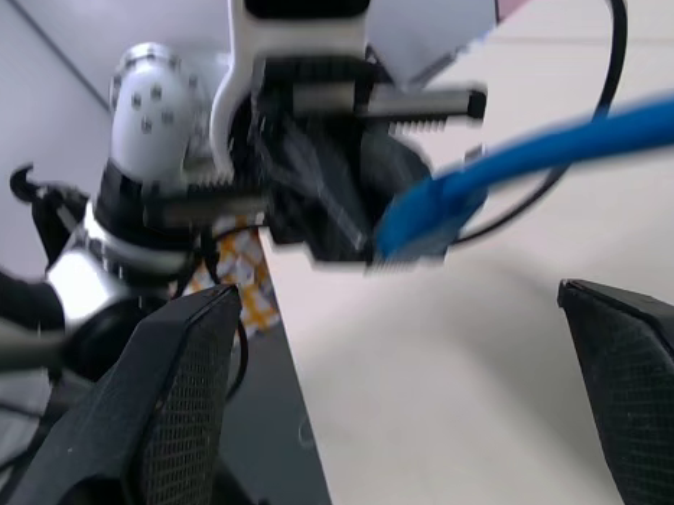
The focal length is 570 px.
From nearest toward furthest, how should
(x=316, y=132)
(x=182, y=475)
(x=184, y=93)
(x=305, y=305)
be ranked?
(x=182, y=475)
(x=316, y=132)
(x=184, y=93)
(x=305, y=305)

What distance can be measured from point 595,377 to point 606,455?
0.012m

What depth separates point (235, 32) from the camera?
0.176 meters

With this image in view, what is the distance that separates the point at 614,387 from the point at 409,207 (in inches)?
1.73

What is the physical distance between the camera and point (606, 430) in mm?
86

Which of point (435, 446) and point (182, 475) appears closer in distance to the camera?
point (182, 475)

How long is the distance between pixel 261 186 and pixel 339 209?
63 millimetres

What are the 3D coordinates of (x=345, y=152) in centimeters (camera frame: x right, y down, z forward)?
(0.2, -2.9, 16.6)

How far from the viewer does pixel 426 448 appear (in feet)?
0.934

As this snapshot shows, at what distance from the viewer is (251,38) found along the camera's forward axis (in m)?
0.176

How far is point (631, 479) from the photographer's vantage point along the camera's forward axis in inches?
3.06

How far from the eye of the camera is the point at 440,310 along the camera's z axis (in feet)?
1.169

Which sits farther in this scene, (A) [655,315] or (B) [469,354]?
(B) [469,354]

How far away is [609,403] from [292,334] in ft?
1.148

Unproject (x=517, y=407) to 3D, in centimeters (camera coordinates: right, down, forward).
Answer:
(8.6, 7.5, 27.2)

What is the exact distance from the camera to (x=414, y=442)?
29.1 centimetres

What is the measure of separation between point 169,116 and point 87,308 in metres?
0.131

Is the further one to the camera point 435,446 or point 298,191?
point 435,446

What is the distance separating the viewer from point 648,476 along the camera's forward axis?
0.073 metres

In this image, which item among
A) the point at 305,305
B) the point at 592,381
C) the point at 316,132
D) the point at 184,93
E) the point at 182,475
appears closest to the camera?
the point at 182,475

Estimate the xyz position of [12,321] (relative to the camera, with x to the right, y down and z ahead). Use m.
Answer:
(-0.179, 0.038, 0.315)

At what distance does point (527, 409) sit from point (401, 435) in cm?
6.8

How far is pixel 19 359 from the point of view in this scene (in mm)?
326
